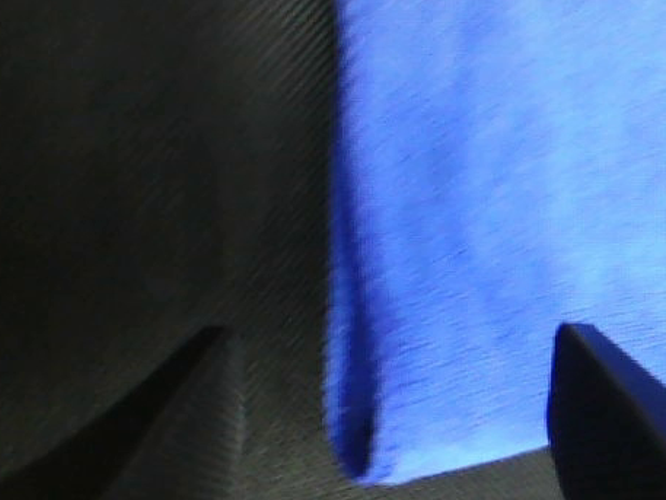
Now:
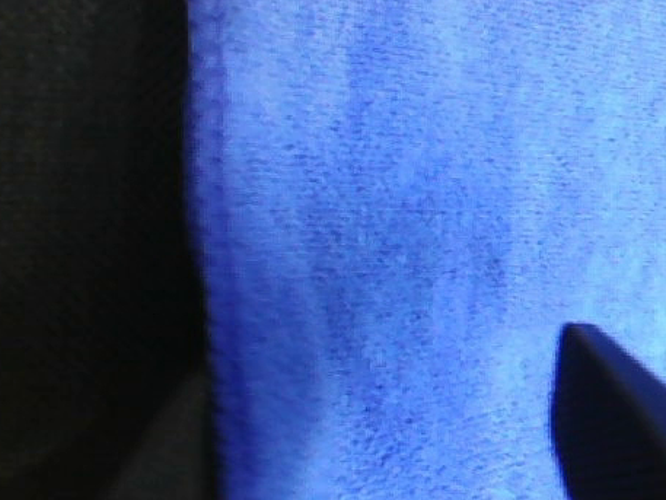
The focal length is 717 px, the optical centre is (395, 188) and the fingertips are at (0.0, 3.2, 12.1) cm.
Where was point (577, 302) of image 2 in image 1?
[648, 223]
